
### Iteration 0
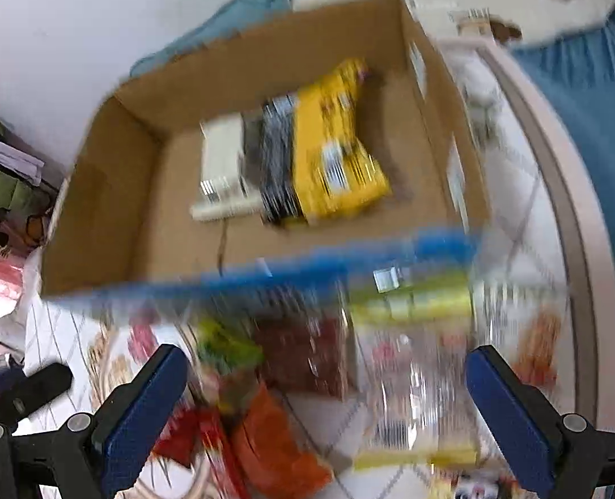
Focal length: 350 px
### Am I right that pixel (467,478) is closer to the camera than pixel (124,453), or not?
No.


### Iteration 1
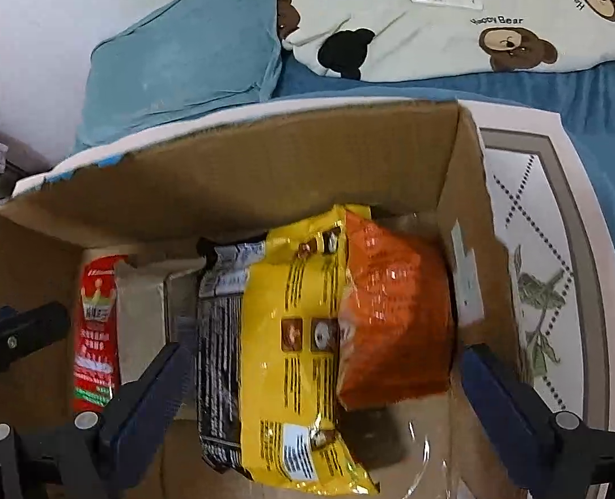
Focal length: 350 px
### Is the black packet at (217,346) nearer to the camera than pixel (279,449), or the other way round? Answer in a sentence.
I'd say pixel (279,449).

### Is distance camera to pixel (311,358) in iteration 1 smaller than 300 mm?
Yes.

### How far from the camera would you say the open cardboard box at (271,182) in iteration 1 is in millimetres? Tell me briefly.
183 mm from the camera.

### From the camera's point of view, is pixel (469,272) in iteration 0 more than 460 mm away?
No.

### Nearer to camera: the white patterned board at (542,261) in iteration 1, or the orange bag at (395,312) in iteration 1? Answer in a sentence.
It looks like the orange bag is nearer.

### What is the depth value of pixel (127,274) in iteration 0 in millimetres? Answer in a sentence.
Its depth is about 345 mm.

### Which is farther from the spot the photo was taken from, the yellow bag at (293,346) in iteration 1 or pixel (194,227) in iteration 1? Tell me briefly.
Pixel (194,227) in iteration 1, I'd say.

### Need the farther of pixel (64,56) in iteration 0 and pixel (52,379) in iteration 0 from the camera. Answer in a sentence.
Pixel (64,56) in iteration 0 is farther.

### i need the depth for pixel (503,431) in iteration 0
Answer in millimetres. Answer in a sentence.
It's about 75 mm away.

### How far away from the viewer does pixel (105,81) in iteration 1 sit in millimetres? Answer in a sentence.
It's 881 mm away.

